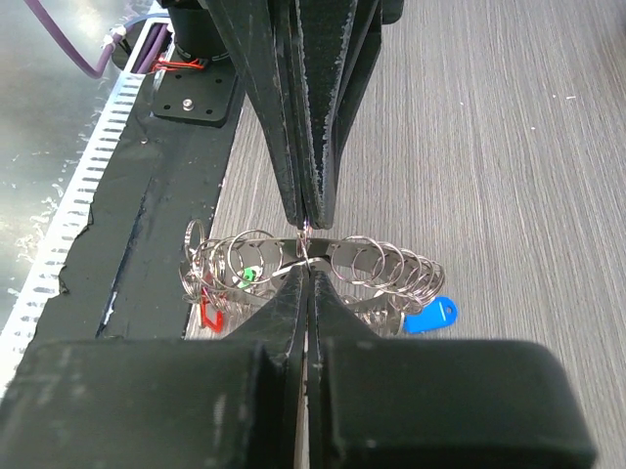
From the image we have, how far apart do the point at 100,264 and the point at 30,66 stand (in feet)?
0.794

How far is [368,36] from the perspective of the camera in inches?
5.61

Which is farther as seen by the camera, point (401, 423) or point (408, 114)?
point (408, 114)

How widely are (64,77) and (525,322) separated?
0.473 metres

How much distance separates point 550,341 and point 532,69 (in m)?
0.293

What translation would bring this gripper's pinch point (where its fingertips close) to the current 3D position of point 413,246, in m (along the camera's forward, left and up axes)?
(0.163, -0.083, 0.008)

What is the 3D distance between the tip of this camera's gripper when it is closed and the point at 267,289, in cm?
3.5

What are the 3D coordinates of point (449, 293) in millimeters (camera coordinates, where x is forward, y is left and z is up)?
(296, -104, -46)

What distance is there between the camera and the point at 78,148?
339 mm

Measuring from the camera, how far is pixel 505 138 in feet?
1.202

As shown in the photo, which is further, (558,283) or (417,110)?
(417,110)

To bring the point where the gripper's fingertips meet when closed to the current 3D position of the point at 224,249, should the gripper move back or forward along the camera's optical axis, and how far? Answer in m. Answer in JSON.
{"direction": "forward", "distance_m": 0.036}

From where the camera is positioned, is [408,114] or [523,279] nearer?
[523,279]

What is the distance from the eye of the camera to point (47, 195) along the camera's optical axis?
1.039ft

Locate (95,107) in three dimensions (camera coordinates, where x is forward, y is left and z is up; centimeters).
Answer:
(36.0, 20.8, 12.0)

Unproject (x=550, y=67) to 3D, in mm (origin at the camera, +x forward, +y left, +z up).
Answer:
(412, -256, 181)

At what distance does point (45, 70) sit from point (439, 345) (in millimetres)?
476

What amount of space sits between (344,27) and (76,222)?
29.3 centimetres

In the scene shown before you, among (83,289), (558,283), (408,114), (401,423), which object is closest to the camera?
(401,423)

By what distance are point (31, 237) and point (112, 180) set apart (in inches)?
2.97

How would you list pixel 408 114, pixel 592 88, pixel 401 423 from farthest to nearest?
pixel 592 88 → pixel 408 114 → pixel 401 423

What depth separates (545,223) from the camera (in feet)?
1.073

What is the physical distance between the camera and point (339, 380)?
34 mm

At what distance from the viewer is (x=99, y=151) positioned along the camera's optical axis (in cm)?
33.8

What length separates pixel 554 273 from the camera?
307 mm

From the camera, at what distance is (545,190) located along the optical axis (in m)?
0.342

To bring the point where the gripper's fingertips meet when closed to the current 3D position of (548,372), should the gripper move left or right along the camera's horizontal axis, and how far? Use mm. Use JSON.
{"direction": "right", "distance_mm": 23}
